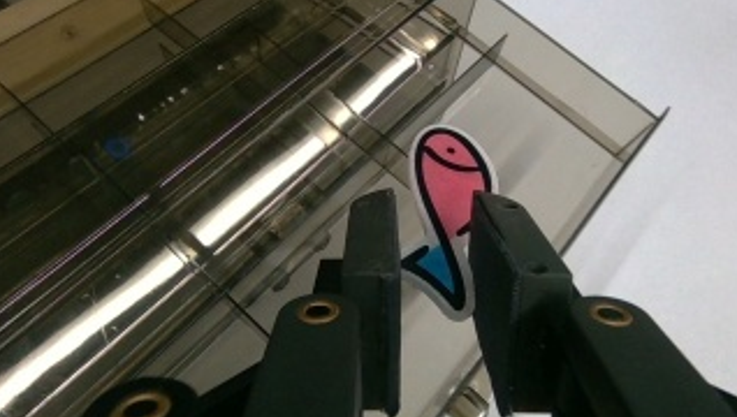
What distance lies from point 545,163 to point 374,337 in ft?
0.731

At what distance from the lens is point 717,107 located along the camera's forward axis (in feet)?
0.989

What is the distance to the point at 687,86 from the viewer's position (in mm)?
308

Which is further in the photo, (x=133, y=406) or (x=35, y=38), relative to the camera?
(x=35, y=38)

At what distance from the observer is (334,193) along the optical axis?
0.719 feet

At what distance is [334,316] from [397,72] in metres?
0.142

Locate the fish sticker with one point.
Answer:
(448,195)

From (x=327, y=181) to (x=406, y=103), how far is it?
0.052 m

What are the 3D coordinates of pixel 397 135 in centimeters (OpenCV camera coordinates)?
(1.4, -3.5, 24.0)

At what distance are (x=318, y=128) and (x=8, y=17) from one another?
0.136 metres

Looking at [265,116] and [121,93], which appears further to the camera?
[121,93]

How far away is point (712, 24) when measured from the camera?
1.096ft

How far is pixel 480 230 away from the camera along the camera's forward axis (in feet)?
0.306

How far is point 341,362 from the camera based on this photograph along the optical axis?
0.204ft

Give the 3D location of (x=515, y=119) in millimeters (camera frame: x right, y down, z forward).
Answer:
(86, -52, 288)

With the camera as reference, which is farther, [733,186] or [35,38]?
[733,186]

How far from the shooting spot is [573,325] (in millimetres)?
70

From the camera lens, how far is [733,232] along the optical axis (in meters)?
0.264
